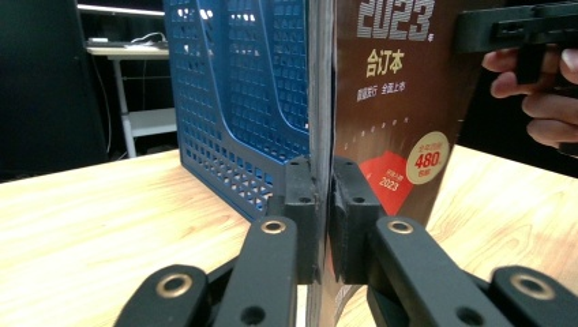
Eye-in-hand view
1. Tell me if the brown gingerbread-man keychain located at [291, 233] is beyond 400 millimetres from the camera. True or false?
not in the image
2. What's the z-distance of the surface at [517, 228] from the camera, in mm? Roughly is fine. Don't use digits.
three hundred forty millimetres
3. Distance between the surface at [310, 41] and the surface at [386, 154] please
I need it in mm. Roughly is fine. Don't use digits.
one hundred five millimetres
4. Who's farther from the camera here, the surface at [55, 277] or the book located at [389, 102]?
the surface at [55, 277]
